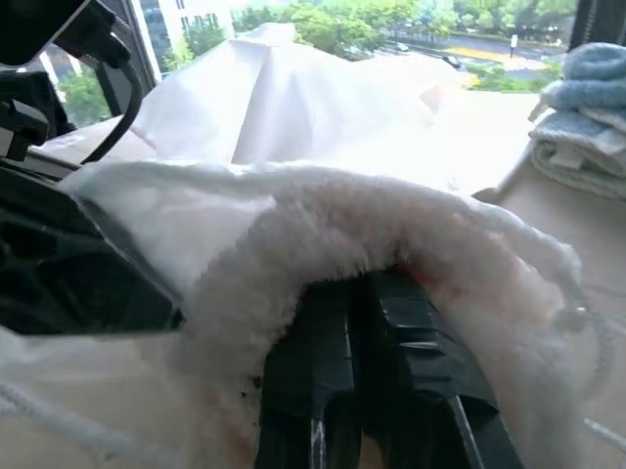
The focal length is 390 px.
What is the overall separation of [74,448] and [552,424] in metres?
0.164

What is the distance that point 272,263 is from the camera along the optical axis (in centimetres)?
7.1

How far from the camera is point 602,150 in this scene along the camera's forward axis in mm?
261

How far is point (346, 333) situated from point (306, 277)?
1.4 cm

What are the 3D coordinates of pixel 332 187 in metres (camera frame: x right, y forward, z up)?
(0.005, 0.076, 0.009)

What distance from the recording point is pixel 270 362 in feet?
0.199

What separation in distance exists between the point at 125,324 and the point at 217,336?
2.1 cm

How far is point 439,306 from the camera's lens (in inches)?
3.11

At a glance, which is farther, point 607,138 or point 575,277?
point 607,138

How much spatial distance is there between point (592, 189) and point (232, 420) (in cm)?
29.2

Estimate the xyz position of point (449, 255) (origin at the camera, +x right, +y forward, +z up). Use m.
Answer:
(0.029, 0.079, -0.004)

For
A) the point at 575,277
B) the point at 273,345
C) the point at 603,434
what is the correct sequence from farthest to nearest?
the point at 603,434, the point at 575,277, the point at 273,345

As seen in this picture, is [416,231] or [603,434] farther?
[603,434]

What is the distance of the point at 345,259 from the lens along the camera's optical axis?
74mm

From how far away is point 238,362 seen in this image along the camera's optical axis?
0.074 metres

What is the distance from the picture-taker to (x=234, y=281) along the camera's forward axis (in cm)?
7.0

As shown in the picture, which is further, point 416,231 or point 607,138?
point 607,138

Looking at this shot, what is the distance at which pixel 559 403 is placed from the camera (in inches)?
2.77

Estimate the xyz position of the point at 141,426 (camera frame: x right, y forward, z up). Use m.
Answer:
(-0.064, 0.151, -0.075)

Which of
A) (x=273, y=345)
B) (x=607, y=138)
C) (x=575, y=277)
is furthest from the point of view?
(x=607, y=138)

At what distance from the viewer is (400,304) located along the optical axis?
66 millimetres

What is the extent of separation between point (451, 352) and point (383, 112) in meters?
0.325

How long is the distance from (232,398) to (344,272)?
3.7 cm
